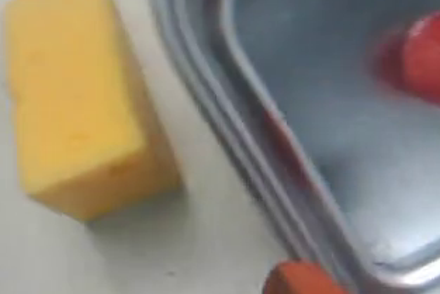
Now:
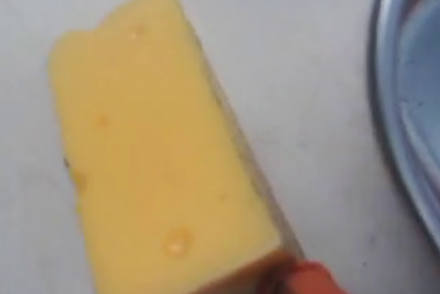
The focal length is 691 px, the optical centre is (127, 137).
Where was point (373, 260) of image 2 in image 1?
[210, 152]
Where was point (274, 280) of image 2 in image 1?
on the gripper
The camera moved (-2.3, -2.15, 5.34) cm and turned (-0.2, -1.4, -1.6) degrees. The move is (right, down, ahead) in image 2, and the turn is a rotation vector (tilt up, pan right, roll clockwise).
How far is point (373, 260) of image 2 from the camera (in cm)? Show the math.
Same point in image 1: (210, 152)
Lens distortion: small
With the camera's turn undone = (210, 152) rotated by (0.2, 1.4, 1.6) degrees = (227, 152)
Shift in x = 227 − 373 = -146 px
Pixels from centre = 227 − 127 = 100 px
Depth = (focal length × move right − pixels from centre × move ahead) ÷ shift = (691 × (-2.3) − 100 × 5.34) ÷ (-146) = (-1589.3 − 534) ÷ (-146) = -2123.3 ÷ (-146) = 14.5 cm
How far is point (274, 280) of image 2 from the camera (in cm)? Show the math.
Same point in image 1: it moves with the camera, so can't triangulate
Depth by eye ≈ 11.1 cm
